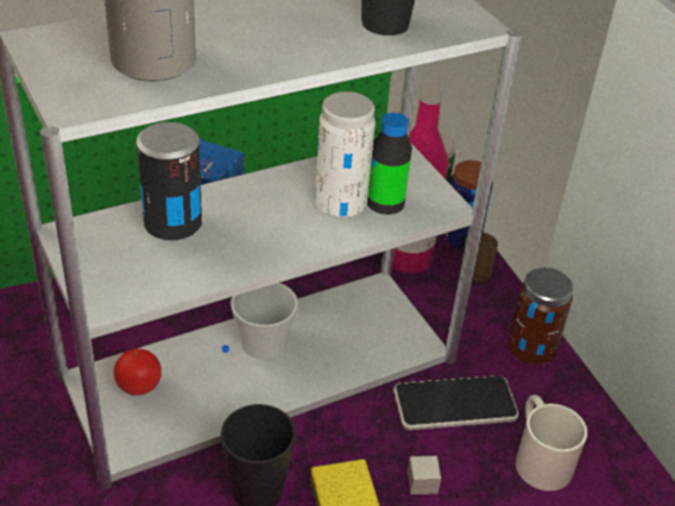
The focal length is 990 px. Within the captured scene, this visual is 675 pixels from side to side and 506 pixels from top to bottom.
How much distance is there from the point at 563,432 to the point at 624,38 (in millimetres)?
649

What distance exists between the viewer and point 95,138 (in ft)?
5.479

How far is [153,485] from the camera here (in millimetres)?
1184

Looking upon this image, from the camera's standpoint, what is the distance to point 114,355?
1318mm

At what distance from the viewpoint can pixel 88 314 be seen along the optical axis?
1.032 meters

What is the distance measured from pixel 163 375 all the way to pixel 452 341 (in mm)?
384

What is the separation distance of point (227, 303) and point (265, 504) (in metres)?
0.356

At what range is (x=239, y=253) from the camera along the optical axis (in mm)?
1117

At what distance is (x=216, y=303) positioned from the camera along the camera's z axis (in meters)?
1.422

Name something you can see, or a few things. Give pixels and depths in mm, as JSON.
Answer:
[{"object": "cup", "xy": [258, 443], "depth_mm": 1176}, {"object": "phone", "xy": [455, 402], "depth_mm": 1298}, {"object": "can", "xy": [170, 181], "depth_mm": 1065}, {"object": "bottle", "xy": [390, 165], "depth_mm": 1138}]

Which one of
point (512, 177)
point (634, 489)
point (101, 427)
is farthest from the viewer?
point (512, 177)

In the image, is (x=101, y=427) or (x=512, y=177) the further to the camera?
(x=512, y=177)

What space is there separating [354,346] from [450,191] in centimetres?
26.8

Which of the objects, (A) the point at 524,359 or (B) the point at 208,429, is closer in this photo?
(B) the point at 208,429

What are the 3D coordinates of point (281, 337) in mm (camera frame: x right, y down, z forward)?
(-74, 111, 1303)

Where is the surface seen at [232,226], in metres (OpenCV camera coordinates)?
(-0.122, -0.031, 1.152)

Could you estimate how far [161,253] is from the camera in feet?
3.639

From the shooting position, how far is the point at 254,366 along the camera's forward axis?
1.318 metres
